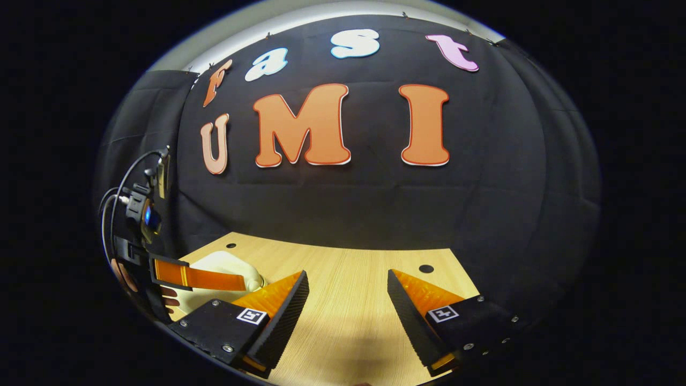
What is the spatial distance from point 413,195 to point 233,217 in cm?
80.9

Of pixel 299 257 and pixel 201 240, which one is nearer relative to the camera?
pixel 299 257

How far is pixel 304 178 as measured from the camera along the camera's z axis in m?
0.582

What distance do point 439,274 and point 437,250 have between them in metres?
0.162

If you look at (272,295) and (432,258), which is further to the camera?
(432,258)

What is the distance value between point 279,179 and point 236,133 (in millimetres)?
316

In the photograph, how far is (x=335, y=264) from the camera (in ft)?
1.912

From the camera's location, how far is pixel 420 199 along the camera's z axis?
1.756 feet

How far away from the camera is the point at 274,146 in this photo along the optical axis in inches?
21.96

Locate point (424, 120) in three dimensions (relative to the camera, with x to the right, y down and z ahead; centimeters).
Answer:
(23.8, -26.6, 43.7)

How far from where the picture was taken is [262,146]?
1.853 feet

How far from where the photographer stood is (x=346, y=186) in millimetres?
565

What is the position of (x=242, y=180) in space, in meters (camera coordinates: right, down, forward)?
(-0.440, -0.086, 0.637)

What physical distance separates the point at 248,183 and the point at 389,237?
2.013 feet

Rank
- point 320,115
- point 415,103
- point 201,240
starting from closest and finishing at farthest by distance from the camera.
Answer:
point 415,103 < point 320,115 < point 201,240

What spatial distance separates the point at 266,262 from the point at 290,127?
1.848ft

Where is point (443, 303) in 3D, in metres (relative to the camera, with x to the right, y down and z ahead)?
(0.065, 0.079, 0.081)

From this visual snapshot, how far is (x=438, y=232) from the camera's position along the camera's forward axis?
570mm

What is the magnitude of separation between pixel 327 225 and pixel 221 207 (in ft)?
1.898

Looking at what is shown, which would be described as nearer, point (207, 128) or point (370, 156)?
point (370, 156)

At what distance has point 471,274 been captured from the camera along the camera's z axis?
60.1 cm

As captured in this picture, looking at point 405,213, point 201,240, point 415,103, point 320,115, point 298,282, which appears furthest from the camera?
point 201,240

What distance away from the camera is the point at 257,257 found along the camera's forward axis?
59.3cm
